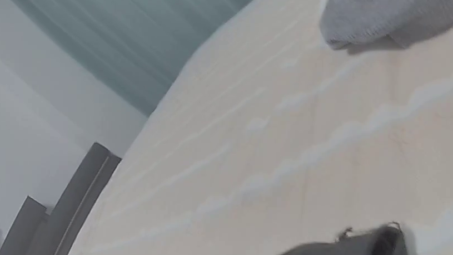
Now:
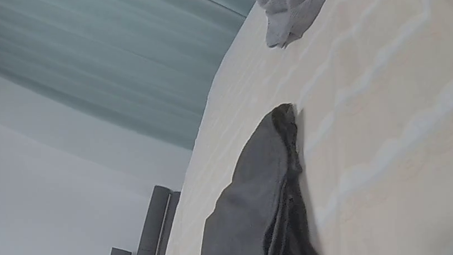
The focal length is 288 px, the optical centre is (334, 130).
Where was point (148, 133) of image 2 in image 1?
[107, 83]
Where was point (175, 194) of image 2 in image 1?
[114, 158]
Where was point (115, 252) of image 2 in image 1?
[29, 202]
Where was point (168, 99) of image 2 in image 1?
[140, 54]
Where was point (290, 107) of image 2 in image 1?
[403, 242]
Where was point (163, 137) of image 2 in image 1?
[122, 93]
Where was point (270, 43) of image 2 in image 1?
[334, 37]
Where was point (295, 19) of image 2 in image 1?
[422, 11]
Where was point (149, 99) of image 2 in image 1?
[120, 46]
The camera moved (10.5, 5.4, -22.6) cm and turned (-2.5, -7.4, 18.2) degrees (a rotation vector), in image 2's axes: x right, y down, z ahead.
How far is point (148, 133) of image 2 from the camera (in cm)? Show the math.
In image 1: (107, 83)
Lens distortion: too large to triangulate
Depth by eye ≈ 246.9 cm
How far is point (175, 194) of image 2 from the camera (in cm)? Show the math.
In image 1: (114, 158)
Lens distortion: too large to triangulate
Depth by eye ≈ 243.1 cm
